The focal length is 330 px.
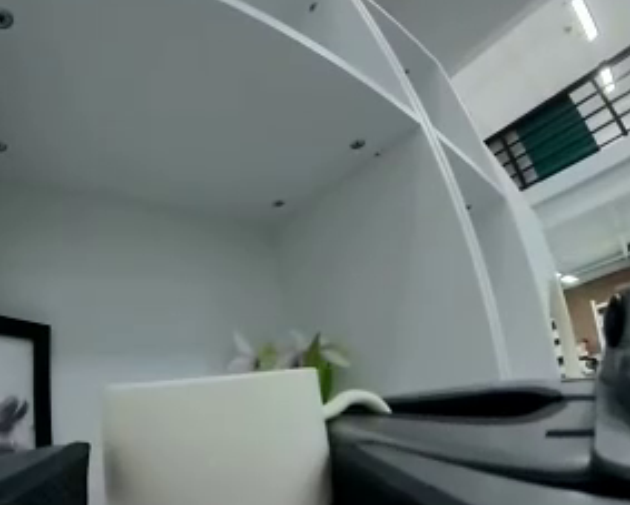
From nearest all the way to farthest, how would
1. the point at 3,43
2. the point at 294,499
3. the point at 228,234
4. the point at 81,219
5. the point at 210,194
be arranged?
the point at 294,499, the point at 3,43, the point at 81,219, the point at 210,194, the point at 228,234

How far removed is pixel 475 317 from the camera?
287 millimetres

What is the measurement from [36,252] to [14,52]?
178 millimetres

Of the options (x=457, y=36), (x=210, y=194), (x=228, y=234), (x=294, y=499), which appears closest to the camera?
(x=294, y=499)

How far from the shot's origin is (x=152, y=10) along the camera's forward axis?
165 mm

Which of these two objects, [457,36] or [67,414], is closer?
[67,414]

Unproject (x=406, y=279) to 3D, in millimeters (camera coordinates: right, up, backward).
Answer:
(89, -25, -337)

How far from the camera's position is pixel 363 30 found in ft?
1.316

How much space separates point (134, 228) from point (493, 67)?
545.7 cm

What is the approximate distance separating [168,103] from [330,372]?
0.298 meters

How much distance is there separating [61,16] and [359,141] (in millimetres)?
278

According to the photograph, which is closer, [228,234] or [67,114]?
[67,114]

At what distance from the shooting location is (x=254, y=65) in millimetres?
231

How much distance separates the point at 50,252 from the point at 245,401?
0.281 m

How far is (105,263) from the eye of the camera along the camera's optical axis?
0.940ft

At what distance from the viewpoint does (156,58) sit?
7.76 inches

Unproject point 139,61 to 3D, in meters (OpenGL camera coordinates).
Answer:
(-0.110, 0.135, -0.193)

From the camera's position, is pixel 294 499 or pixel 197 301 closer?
pixel 294 499

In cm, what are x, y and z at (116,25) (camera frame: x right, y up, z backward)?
(-11.0, 14.5, -16.4)

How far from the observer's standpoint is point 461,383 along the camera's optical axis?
28.3cm

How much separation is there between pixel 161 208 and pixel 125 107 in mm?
152

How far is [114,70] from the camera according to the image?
7.50 inches

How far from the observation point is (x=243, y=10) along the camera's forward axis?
19.0 cm
